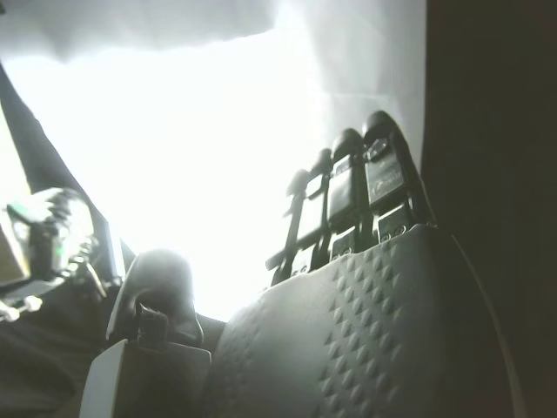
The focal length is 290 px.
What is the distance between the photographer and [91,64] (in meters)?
0.406

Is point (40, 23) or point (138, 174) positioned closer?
point (40, 23)

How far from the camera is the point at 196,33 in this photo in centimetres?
33.6

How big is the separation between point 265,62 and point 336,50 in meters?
0.115

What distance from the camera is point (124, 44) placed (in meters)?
0.373

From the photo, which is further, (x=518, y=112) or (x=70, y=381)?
(x=70, y=381)

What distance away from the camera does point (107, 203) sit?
641 millimetres

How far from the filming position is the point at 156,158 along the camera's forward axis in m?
0.495

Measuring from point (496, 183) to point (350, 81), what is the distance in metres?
0.164

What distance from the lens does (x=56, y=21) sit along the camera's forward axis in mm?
376

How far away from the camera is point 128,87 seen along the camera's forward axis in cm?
41.5

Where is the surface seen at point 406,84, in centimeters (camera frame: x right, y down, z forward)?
(9.0, -11.4, 23.7)

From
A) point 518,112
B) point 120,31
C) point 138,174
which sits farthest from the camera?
point 138,174

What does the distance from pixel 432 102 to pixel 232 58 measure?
235 mm

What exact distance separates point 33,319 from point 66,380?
0.258m

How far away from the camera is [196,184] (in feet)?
1.655

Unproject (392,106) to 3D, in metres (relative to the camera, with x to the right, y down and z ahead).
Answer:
(0.083, -0.102, 0.252)

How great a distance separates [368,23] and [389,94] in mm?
56

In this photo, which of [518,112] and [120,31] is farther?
[120,31]

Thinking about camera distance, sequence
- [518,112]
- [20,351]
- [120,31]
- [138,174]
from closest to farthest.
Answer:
[518,112]
[120,31]
[138,174]
[20,351]

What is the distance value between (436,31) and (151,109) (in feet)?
1.277

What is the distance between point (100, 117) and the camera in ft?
1.541

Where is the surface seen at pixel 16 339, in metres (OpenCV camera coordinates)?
(-0.811, 0.337, 0.802)
